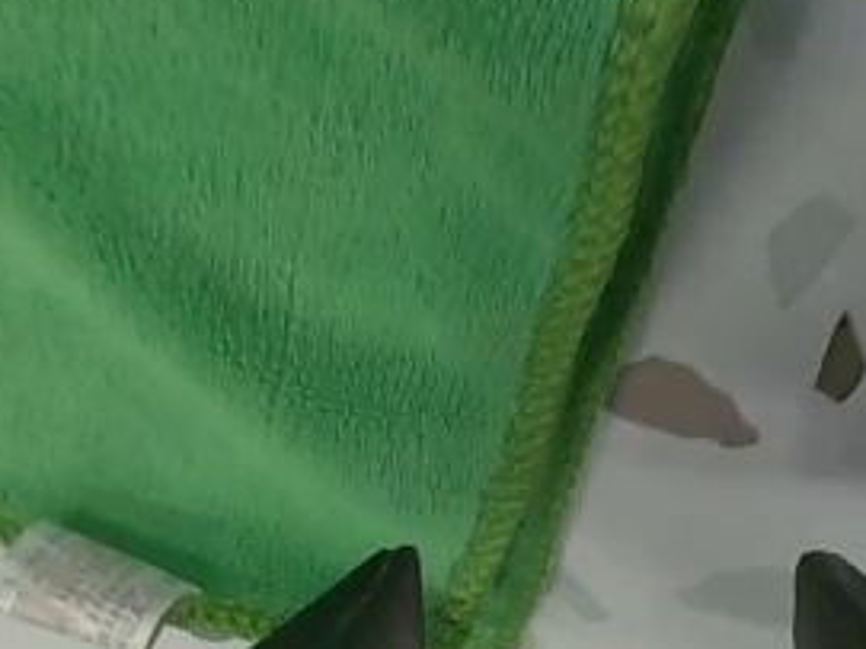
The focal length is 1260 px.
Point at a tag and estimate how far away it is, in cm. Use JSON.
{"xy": [68, 586], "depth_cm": 18.6}
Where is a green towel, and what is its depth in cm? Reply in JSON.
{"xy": [139, 75], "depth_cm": 13.8}
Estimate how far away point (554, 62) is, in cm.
12.7
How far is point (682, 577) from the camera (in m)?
0.180
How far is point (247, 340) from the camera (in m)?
0.158
